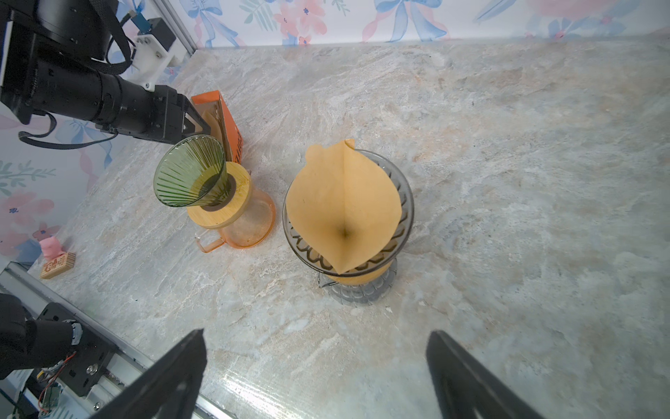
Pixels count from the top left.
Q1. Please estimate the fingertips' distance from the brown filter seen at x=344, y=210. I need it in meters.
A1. 0.165 meters

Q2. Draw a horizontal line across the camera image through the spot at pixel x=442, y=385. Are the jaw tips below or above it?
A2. above

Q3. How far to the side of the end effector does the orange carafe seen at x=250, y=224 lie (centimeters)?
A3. left 10.8 centimeters

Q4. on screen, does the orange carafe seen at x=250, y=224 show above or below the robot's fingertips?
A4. above

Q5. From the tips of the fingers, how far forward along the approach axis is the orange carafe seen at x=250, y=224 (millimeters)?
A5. 276 millimeters

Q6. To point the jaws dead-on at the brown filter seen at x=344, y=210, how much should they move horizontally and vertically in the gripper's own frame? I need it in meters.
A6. right 0.031 meters, then down 0.026 meters

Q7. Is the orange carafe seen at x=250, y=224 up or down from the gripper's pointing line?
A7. down

